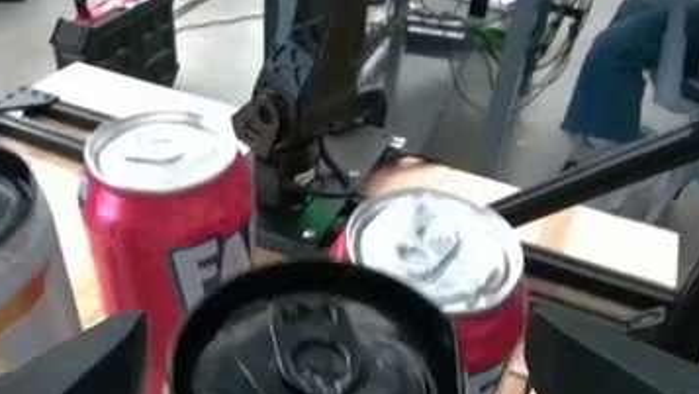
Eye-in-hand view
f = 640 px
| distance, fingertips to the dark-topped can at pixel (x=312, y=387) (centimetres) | 1 |
